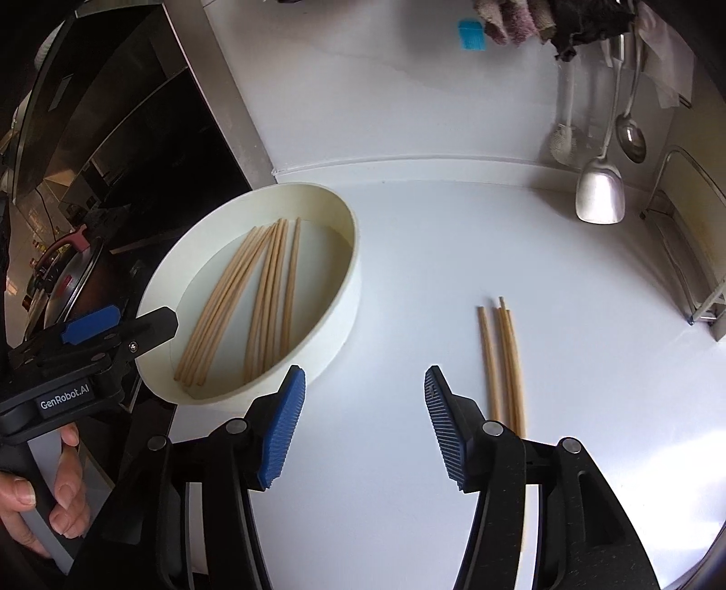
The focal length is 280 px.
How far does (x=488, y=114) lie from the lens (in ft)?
0.946

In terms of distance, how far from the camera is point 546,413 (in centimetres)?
19.5

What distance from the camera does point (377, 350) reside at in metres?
0.265

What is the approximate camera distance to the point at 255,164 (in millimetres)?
388

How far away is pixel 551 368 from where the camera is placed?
21.4 cm

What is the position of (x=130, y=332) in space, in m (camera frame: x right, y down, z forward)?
(-0.112, 0.011, 0.100)

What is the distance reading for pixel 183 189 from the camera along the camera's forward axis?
0.394 m

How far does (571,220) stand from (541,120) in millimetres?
152

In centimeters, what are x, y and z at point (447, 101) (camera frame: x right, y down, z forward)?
(11.4, -28.3, 29.0)

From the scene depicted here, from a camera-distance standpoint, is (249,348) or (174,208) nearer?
(249,348)

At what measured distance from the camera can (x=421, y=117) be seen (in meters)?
0.322

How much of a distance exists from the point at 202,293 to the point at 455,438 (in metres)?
0.355

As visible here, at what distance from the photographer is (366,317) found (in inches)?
11.30

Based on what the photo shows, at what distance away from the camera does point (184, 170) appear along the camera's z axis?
0.357m

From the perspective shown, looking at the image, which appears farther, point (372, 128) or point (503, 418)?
point (372, 128)

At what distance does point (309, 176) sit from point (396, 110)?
0.620ft

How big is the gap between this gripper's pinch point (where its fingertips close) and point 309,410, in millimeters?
138

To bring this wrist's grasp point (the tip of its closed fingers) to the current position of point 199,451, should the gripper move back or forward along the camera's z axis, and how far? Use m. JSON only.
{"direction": "back", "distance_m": 0.061}

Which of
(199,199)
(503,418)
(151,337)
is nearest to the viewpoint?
(151,337)

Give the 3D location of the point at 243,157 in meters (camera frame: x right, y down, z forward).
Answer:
(-0.185, -0.234, 0.358)

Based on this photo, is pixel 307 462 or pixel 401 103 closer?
pixel 307 462

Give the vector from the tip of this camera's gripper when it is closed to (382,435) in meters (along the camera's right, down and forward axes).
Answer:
(0.015, 0.070, 0.091)

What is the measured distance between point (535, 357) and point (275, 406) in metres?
0.234

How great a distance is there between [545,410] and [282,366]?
0.221m

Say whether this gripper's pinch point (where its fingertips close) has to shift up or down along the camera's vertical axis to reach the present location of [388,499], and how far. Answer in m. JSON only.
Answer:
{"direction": "down", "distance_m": 0.117}

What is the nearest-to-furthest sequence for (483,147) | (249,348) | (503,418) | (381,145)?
(503,418)
(249,348)
(483,147)
(381,145)

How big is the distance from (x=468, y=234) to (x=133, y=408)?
0.521 meters
